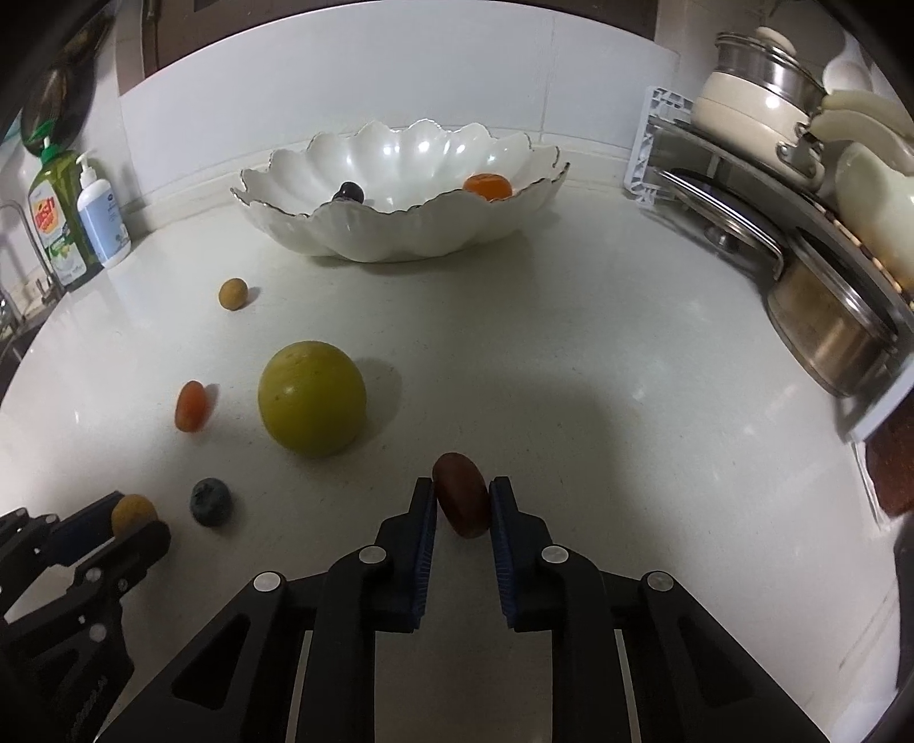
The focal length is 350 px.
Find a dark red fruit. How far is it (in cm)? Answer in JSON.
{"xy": [461, 494], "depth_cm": 11.1}
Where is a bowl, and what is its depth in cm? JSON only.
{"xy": [400, 235], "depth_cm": 18.6}
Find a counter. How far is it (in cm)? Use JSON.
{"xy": [572, 354], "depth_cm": 19.2}
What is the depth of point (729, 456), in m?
0.153
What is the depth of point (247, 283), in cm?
22.8
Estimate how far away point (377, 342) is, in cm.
19.1
